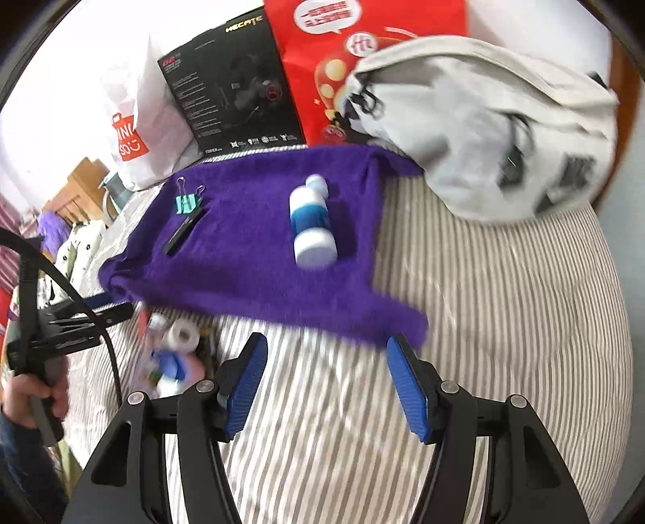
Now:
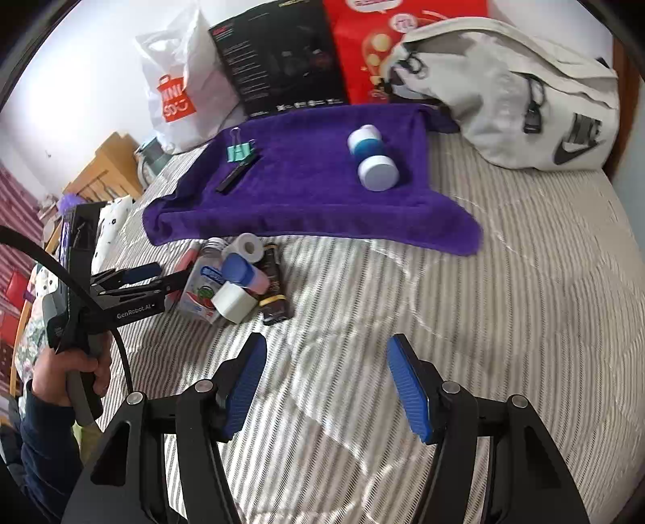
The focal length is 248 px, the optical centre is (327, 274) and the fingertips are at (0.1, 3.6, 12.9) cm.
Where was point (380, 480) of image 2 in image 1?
out of view
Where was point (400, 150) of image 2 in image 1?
[349, 209]
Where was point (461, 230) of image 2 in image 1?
[401, 327]
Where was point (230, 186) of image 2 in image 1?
[176, 247]
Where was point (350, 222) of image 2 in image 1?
[284, 309]
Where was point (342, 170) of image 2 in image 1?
[282, 237]
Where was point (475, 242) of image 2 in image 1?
[419, 339]
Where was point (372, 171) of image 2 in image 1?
[305, 254]
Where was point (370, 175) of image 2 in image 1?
[304, 258]
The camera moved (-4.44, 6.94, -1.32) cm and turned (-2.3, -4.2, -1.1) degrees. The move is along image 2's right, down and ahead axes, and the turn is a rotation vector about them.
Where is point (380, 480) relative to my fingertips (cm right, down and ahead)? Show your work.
Same point in image 1: out of view, so can't triangulate
Depth ≈ 12.2 cm
Right of the camera ≈ 3.6 cm
Down from the camera ≈ 14.0 cm
From the fingertips = (right, down, depth) − fingertips = (3.6, 14.0, 12.2) − (0.1, 3.6, 12.9) = (3.5, 10.4, -0.7) cm
Is that point where the fingertips would close? no
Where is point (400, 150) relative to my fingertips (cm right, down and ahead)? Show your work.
Same point in image 1: (349, 209)
Lens distortion: too large to triangulate
Depth ≈ 26.3 cm
Right of the camera ≈ 8.7 cm
Down from the camera ≈ -14.8 cm
From the fingertips = (right, down, depth) − fingertips = (8.7, -14.8, 26.3) − (0.1, 3.6, 12.9) = (8.6, -18.4, 13.4) cm
Is that point where the fingertips would close? no
